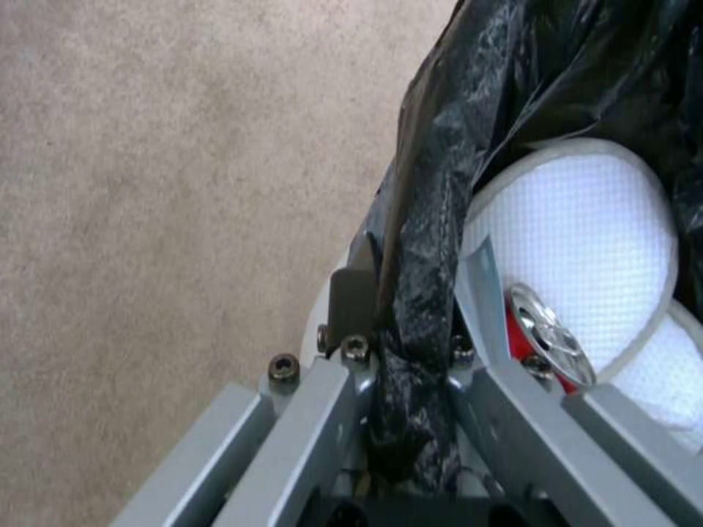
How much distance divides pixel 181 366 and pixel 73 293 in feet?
0.366

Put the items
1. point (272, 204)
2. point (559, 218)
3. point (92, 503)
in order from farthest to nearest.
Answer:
point (272, 204) → point (92, 503) → point (559, 218)

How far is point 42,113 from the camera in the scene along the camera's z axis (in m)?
0.379

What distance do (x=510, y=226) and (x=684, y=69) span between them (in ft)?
0.276

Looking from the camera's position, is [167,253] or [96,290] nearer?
[96,290]

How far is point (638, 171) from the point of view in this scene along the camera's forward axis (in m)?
0.185

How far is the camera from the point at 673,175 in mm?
181

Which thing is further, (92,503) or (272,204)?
(272,204)

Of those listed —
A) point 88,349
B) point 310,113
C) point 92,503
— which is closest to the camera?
point 92,503

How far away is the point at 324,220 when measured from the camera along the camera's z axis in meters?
0.482

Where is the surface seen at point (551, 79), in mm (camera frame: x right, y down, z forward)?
(77, -52, 137)

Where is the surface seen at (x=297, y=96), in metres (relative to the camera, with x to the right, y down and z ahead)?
(-0.077, -0.181, 0.526)

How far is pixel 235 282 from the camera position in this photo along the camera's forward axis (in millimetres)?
408

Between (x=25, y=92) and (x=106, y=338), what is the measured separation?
22.3cm

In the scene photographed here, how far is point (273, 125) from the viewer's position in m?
0.493

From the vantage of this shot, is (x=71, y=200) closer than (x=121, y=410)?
No

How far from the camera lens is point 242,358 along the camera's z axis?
38.7 centimetres

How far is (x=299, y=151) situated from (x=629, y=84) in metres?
0.394

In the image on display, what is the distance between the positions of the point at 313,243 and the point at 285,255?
0.131 ft

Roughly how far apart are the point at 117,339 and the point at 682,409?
0.432 meters

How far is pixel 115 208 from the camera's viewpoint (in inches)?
14.89

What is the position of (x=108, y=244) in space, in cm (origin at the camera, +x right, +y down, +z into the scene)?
(-24.7, -1.3, 36.6)

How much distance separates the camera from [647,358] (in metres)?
0.197
